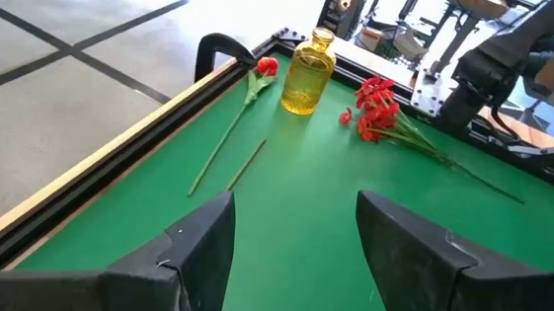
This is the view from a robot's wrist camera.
the spot at 266,28 distance from lens: 264 centimetres.
the spot at 473,112 distance from lens: 56 centimetres.
the spot at 81,179 distance from lens: 32 centimetres.
the spot at 10,75 distance from lens: 155 centimetres.
the spot at 448,108 distance from lens: 57 centimetres.
the spot at 527,156 distance from lens: 56 centimetres.
point-to-point distance the spot at 448,108–the spot at 10,75: 194 centimetres.
